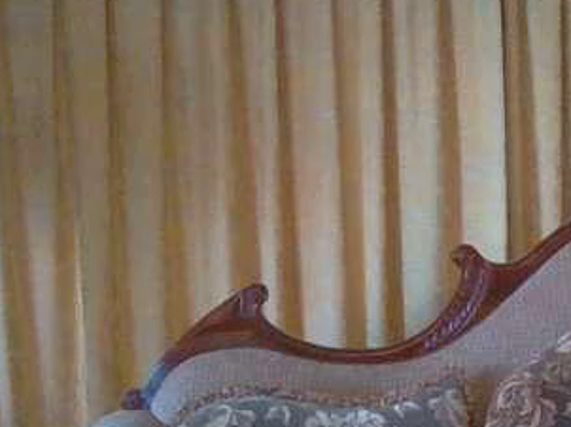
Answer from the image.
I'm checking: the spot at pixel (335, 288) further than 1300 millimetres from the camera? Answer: yes
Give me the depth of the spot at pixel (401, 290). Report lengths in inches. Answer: 97.0 inches, roughly.
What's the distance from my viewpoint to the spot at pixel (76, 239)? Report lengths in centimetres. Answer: I'd estimate 248.8 centimetres.
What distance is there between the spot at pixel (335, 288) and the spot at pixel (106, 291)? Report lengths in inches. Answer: Best guess: 29.2 inches.
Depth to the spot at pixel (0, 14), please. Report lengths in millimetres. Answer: Looks like 2485 millimetres.
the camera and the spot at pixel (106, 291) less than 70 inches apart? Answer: no
